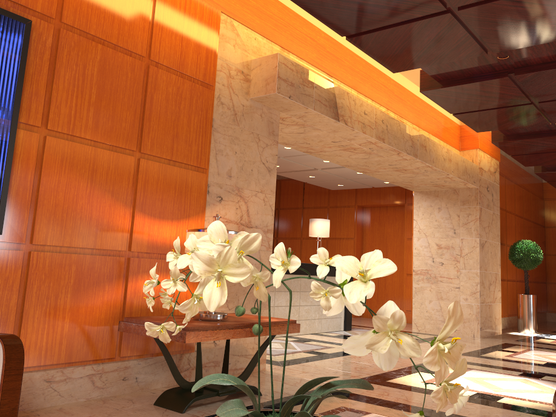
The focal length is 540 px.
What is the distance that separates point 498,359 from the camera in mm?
7217

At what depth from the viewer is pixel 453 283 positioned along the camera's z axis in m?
10.1

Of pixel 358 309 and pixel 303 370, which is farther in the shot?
pixel 303 370

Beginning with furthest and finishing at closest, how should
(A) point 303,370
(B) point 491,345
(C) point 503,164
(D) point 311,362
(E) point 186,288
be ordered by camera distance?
(C) point 503,164 → (B) point 491,345 → (D) point 311,362 → (A) point 303,370 → (E) point 186,288

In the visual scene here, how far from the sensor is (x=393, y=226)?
42.2 ft

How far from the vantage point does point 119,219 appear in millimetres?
4174

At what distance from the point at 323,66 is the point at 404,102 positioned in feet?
7.66

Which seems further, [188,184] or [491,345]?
[491,345]

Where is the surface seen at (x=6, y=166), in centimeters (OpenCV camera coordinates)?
(-174, -27, 345)

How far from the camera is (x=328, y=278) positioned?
9.41m

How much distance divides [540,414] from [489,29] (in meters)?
3.30

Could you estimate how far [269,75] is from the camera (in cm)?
536

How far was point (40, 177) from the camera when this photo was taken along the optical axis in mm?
3691

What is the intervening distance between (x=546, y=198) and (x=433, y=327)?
25.4 feet

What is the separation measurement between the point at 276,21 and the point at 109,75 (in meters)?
2.40

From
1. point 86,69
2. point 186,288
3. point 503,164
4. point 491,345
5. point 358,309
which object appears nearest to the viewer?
point 186,288

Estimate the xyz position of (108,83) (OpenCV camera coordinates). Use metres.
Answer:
(-1.31, -0.97, 4.12)

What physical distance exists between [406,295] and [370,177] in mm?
3083

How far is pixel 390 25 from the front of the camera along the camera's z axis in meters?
4.90

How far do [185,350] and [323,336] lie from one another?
436 cm

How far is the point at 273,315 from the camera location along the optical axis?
822 centimetres

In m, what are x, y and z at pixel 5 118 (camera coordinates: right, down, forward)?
(-1.76, -0.58, 3.45)

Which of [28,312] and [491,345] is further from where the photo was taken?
[491,345]
